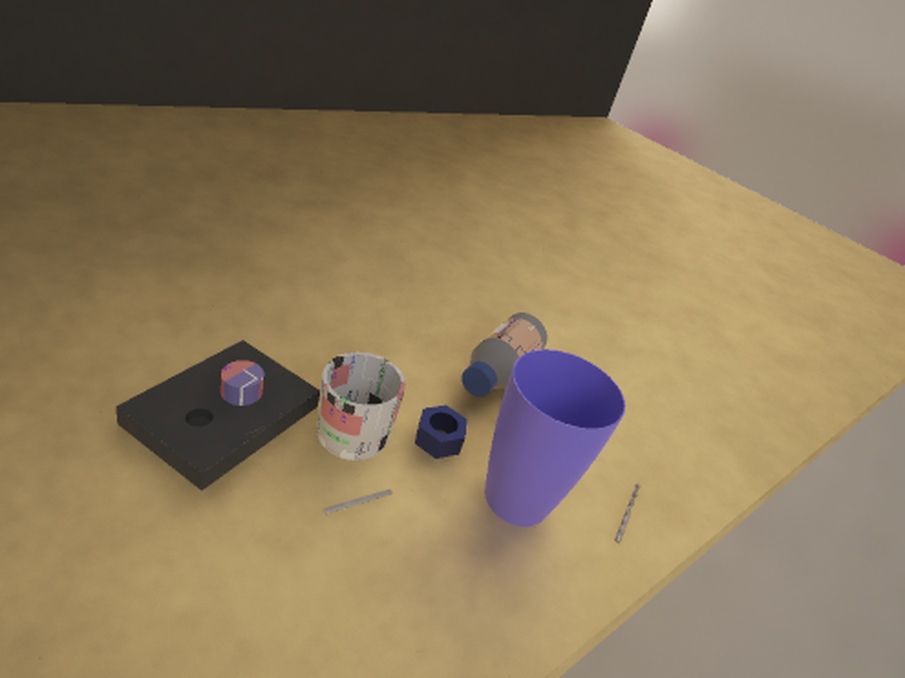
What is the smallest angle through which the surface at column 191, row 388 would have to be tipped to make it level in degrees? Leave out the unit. 0
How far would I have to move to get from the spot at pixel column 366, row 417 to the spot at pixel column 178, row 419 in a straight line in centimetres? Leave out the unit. 13.6
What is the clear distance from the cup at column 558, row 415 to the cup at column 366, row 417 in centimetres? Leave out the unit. 7.4
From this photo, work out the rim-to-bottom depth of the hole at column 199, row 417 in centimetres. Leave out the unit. 0.8
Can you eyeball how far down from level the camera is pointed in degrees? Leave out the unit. 35
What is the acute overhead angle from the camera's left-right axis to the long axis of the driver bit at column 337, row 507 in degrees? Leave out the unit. 30
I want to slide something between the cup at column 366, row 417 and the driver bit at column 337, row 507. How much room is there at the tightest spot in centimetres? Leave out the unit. 3.4
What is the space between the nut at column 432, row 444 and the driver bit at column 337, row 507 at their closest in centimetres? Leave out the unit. 5.2
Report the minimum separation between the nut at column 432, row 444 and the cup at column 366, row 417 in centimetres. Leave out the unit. 2.1
